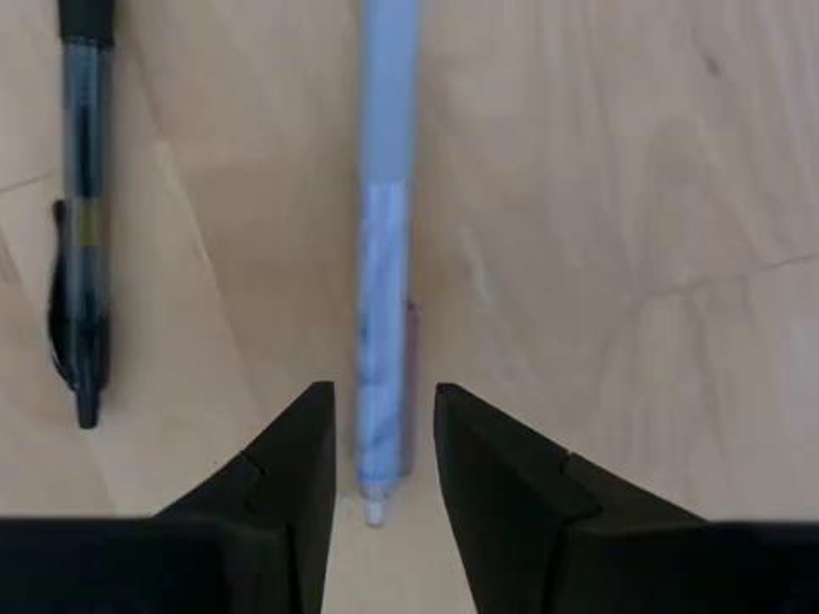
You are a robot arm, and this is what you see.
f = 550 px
<question>Sweeping a sheet leftward across the whole view, which ends up covered first: the pale purple pen seen at [381, 341] or the dark pen seen at [81, 256]?</question>
<answer>the pale purple pen</answer>
<question>Suppose the pale purple pen seen at [381, 341] stays put and the dark pen seen at [81, 256] is blown toward it. Would the dark pen seen at [81, 256] drift to the right in the photo?</question>
<answer>yes</answer>
